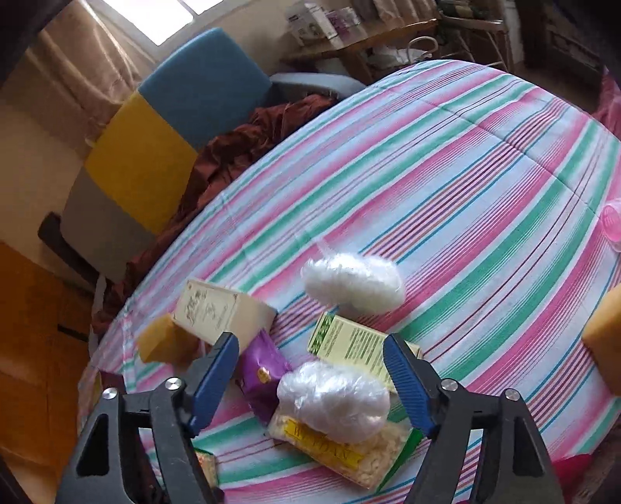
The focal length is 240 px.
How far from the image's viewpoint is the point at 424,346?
0.145m

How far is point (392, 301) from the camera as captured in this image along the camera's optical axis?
0.151m

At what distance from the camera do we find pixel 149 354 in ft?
0.697

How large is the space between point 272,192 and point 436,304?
0.242 m

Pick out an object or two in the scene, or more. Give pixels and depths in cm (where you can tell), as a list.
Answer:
- yellow sponge [162,345]: 21.6 cm
- pink cup [611,227]
- white plastic bag [333,399]: 11.2 cm
- beige box [217,314]: 18.7 cm
- purple packet [259,376]: 16.2 cm
- green box [356,349]: 13.9 cm

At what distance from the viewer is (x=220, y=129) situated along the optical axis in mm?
690

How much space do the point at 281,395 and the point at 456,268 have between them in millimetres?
152

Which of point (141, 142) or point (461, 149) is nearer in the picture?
point (461, 149)

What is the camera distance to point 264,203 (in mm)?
301

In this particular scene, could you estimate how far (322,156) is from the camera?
287 mm

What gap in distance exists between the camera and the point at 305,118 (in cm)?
43.6

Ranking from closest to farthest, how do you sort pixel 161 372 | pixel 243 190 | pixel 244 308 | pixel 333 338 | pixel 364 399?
pixel 364 399 → pixel 333 338 → pixel 244 308 → pixel 161 372 → pixel 243 190

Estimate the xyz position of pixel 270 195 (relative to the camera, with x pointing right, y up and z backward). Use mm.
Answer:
(-50, 100, -302)

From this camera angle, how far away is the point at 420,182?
0.663 ft

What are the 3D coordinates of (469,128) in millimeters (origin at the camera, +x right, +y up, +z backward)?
(190, 168, -196)

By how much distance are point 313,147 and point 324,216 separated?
0.135 metres

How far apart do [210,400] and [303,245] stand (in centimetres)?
18.2
